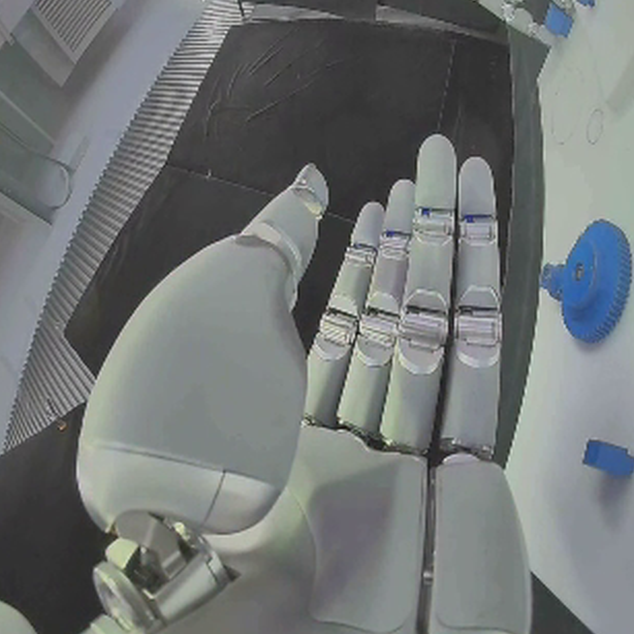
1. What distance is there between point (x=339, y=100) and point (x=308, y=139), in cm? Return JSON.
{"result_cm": 16.6}
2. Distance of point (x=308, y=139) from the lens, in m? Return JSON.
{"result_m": 0.832}
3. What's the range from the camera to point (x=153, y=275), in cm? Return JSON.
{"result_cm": 87.0}
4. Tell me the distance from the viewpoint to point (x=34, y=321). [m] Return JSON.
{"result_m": 1.074}
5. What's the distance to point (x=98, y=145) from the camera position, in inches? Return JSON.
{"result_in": 47.0}
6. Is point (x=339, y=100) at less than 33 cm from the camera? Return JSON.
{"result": false}
